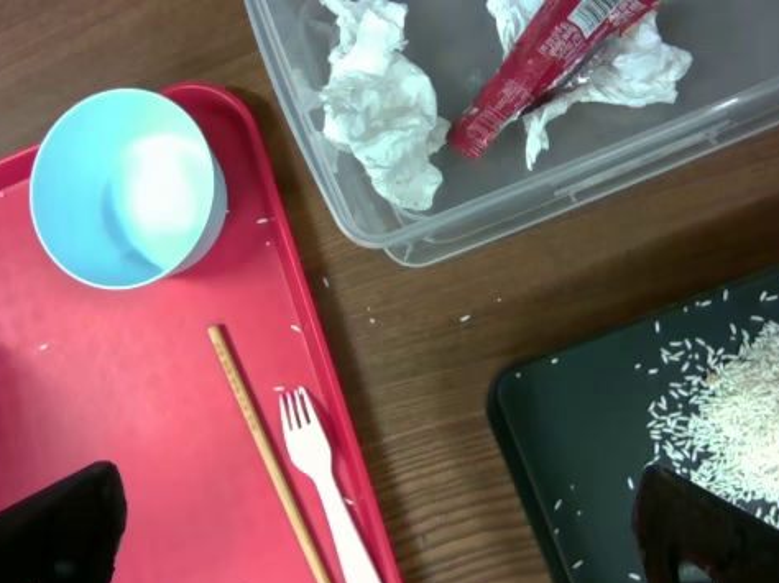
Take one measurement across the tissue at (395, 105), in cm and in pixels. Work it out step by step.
Actual span ≈ 6.3 cm
Edges: (324, 105), (436, 105)
Span in pixels = 436 − 324 = 112 px
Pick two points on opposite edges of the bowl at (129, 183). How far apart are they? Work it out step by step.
Actual span ≈ 11.4 cm
Edges: (87, 99), (158, 277)
Span in pixels = √((158 − 87)² + (277 − 99)²) = 192 px
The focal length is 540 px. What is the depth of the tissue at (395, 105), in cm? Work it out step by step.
Distance = focal length × actual span ÷ span in pixels = 540 × 6.3 ÷ 112 = 30.4 cm
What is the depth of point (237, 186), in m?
0.350
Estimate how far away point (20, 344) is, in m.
0.370
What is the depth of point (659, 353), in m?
0.308
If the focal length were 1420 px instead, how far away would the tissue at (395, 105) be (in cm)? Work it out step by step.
Distance = focal length × actual span ÷ span in pixels = 1420 × 6.3 ÷ 112 = 79.9 cm
